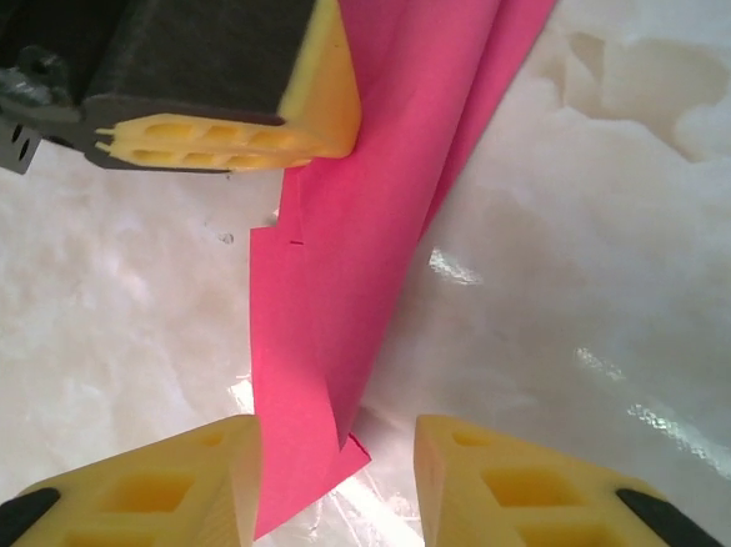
Question: whats the distance gripper tips -> the pink paper at (442,21)
A rough figure will do. Tell me briefly.
Answer: The pink paper at (442,21) is located 111 mm from the end effector's fingertips.

